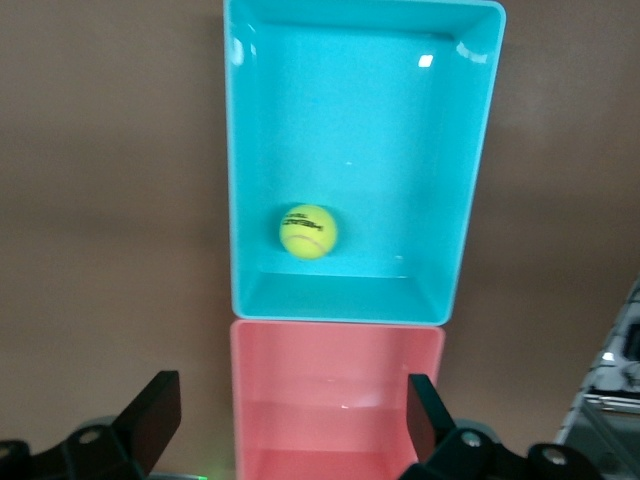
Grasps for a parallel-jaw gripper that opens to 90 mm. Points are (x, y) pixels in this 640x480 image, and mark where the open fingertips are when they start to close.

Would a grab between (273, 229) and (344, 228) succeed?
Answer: Yes

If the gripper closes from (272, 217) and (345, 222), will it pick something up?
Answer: Yes

